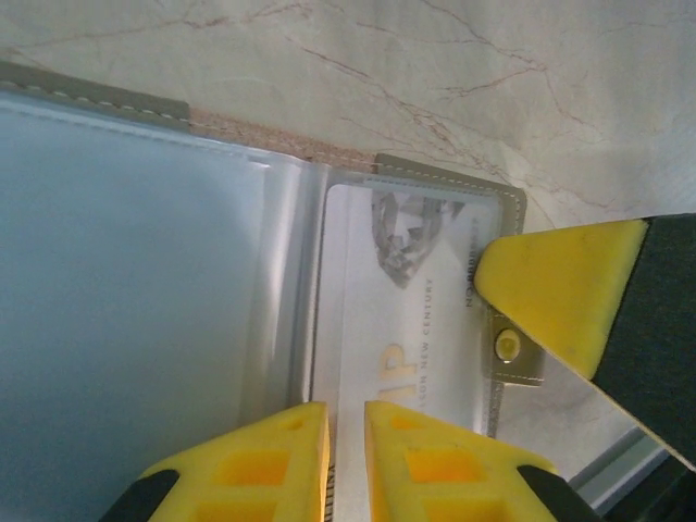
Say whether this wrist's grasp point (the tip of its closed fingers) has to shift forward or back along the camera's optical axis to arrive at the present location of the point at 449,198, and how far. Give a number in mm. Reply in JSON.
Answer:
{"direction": "forward", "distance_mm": 20}

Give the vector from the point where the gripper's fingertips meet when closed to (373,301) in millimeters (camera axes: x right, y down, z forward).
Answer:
(7, -26, 7)

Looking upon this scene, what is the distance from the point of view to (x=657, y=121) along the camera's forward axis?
0.175 meters

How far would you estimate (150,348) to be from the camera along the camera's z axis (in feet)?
0.240

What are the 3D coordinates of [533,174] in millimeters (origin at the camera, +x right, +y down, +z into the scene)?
(61, -28, 136)

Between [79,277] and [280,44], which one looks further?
[280,44]

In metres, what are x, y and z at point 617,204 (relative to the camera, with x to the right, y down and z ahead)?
(0.108, -0.023, 0.167)

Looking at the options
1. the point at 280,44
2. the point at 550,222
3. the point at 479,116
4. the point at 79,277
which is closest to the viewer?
the point at 79,277

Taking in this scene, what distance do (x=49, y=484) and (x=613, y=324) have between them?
0.108 metres

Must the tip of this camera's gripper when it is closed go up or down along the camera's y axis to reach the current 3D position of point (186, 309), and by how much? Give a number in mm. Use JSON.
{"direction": "up", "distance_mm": 27}

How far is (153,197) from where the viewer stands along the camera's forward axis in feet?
0.231

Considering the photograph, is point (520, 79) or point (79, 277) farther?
point (520, 79)

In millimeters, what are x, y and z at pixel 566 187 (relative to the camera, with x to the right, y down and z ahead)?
(77, -26, 146)

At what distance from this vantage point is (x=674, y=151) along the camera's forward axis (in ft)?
0.614

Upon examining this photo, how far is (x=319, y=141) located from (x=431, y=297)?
4.8 cm

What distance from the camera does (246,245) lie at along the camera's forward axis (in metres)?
0.081

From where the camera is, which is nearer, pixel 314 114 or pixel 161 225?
pixel 161 225

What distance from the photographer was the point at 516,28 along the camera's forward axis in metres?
0.122

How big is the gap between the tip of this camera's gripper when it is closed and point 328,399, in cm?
0.6

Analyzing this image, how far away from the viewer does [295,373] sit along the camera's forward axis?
0.090 metres

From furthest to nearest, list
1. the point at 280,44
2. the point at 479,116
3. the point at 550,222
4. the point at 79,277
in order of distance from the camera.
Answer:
1. the point at 550,222
2. the point at 479,116
3. the point at 280,44
4. the point at 79,277

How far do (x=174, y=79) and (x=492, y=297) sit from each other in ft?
0.294

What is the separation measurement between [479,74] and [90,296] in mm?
108

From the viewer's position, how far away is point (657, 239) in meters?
0.084

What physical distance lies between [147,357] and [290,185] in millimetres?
42

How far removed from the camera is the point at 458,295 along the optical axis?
11.7cm

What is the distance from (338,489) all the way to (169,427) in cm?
4.6
